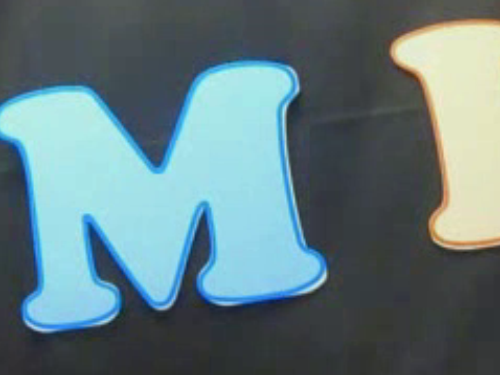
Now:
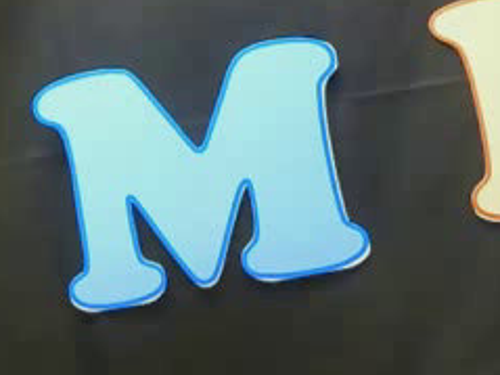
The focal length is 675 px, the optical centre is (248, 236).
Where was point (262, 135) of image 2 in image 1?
[221, 157]
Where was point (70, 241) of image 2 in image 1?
[25, 259]
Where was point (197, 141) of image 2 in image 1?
[156, 161]
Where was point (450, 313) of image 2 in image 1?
[405, 338]
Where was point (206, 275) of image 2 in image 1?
[161, 297]
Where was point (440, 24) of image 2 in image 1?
[401, 51]
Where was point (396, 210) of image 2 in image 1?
[353, 236]
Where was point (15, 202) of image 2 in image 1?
out of view
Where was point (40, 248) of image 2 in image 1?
out of view
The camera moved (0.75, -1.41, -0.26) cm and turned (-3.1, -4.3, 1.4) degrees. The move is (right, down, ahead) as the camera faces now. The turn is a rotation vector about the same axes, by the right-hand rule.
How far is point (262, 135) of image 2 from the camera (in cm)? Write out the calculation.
Match in image 1: (221, 157)
Lens distortion: too large to triangulate
Depth by eye ≈ 79.0 cm
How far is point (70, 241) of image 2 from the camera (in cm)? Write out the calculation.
Match in image 1: (25, 259)
Lens distortion: too large to triangulate
Depth by eye ≈ 79.4 cm
